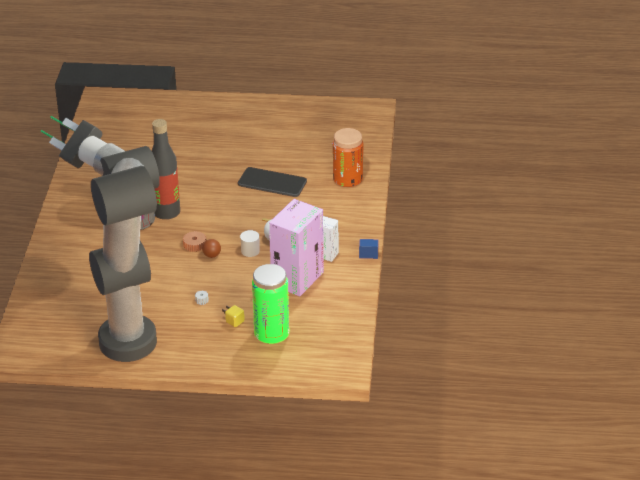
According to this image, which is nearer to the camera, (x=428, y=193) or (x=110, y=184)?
(x=110, y=184)

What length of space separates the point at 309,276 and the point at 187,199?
406 mm

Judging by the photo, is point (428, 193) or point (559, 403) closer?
point (559, 403)

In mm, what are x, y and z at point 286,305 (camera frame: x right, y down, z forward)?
(-65, 127, 3285)

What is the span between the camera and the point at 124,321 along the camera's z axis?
3252 millimetres

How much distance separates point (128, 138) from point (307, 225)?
2.307ft

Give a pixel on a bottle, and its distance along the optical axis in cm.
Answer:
[166,173], 357.5 cm

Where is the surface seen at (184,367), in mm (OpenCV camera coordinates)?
(-263, 247, 3277)

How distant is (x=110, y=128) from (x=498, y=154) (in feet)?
5.06

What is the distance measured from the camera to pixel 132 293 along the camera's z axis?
3221 mm

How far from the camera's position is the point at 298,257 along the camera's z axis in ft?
11.08

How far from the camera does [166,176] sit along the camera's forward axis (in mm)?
3579

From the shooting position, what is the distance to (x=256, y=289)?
3.25 meters

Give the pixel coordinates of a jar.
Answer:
[347, 157]

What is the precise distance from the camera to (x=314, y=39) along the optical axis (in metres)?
5.61

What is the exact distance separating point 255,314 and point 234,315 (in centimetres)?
6.9

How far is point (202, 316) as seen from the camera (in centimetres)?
339.5

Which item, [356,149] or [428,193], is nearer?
[356,149]

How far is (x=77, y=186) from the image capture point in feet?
12.29
